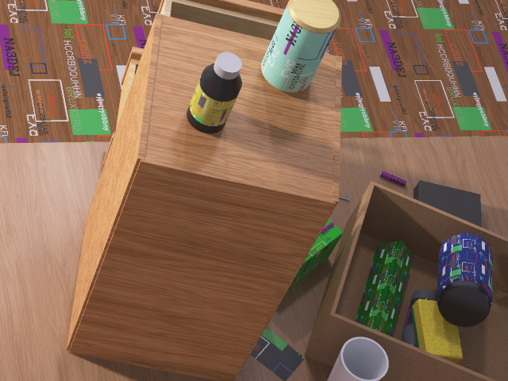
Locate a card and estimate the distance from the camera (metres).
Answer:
[276, 355], 2.145 metres

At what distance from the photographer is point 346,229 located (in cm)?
228.4

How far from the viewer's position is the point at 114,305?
1947 mm

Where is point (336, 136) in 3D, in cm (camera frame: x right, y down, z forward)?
(10.1, -6.6, 179.7)

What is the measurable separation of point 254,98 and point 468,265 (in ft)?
1.713

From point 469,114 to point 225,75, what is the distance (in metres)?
2.034

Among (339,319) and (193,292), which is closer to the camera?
(193,292)

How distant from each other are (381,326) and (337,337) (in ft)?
0.290

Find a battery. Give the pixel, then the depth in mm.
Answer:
(393, 178), 2392 mm

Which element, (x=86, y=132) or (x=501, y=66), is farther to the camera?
(x=501, y=66)

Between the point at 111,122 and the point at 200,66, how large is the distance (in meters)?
1.517

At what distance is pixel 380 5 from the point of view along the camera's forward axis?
3758mm

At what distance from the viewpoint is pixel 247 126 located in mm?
1767

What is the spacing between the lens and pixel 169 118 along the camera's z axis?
174.0 centimetres

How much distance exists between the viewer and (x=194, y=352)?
80.06 inches

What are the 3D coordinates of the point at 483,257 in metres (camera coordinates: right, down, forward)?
(0.342, 0.100, 2.182)

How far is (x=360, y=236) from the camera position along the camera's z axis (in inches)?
91.02

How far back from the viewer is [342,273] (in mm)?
2118

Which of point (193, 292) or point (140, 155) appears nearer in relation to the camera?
point (140, 155)
